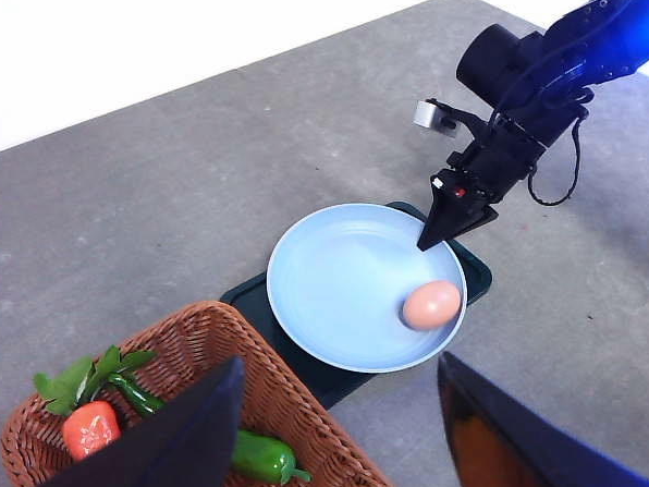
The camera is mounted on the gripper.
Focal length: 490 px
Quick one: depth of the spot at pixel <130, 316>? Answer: Roughly 521 mm.
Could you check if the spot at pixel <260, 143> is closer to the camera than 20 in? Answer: Nope
